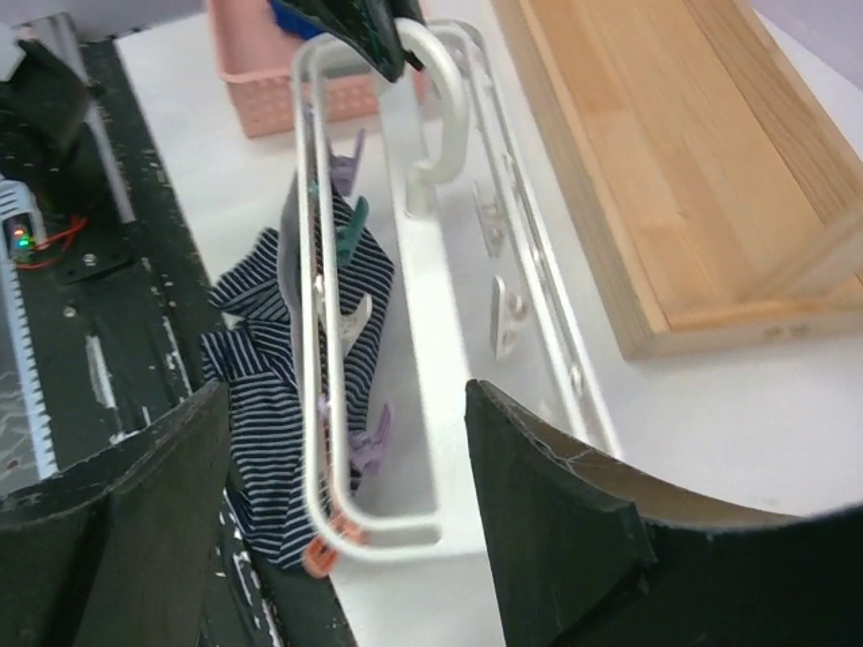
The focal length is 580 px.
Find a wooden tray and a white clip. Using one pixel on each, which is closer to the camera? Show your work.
Wooden tray: at (711, 171), depth ≈ 55.7 cm
White clip: at (509, 306), depth ≈ 32.6 cm
Comparison: 32.6 < 55.7
Closer: white clip
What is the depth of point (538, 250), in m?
0.304
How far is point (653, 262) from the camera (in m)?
0.510
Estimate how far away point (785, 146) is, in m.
0.557
